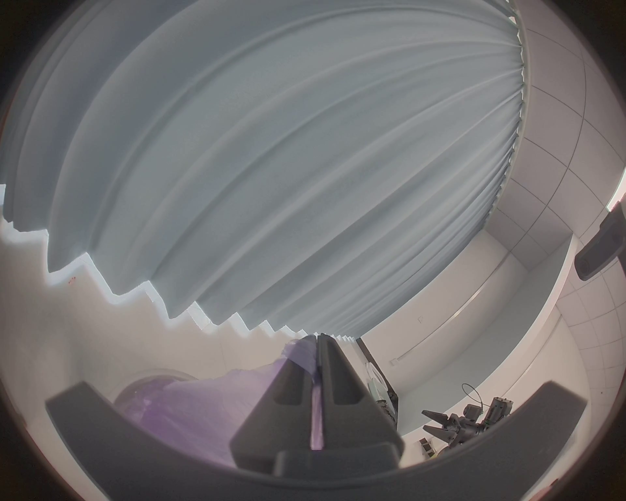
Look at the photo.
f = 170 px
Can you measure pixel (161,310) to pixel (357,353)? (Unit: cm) 219 centimetres.
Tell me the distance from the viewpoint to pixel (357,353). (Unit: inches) 77 inches.
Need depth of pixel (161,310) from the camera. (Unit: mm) 415 millimetres.
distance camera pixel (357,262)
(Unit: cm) 76 centimetres.
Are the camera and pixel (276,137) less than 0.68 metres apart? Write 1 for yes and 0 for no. 1
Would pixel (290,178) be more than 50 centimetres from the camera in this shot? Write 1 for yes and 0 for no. 0
